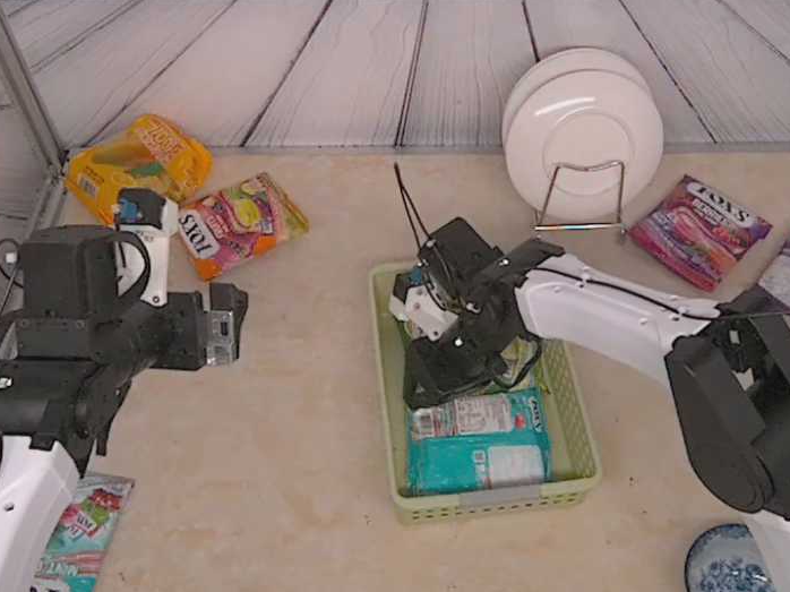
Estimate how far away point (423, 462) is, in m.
0.906
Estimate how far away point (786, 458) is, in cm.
58.8
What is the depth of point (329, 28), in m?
1.115
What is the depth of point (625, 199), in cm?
109.7
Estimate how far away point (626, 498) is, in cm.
90.5
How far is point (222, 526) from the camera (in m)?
0.886
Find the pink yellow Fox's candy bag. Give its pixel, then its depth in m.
(220, 230), 1.121 m
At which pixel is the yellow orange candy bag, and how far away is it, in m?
(156, 156), 1.174 m
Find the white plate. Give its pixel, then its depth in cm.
(583, 127), 104.0 cm
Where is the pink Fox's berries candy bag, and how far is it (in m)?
(696, 233), 1.110 m
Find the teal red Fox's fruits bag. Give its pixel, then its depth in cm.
(63, 586), 82.5 cm
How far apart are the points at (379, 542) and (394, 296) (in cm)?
25.5
